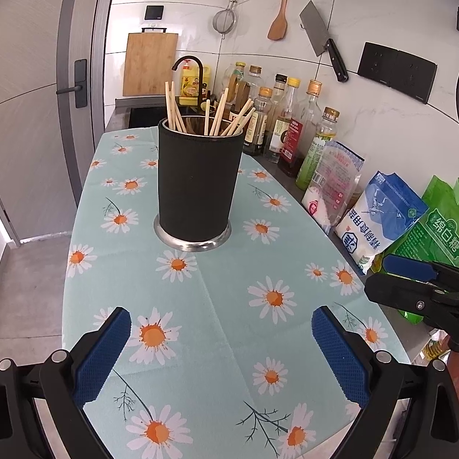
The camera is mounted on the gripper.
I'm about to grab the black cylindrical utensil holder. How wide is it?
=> 0.098 metres
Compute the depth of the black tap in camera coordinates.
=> 0.944 metres
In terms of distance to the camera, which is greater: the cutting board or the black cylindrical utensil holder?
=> the cutting board
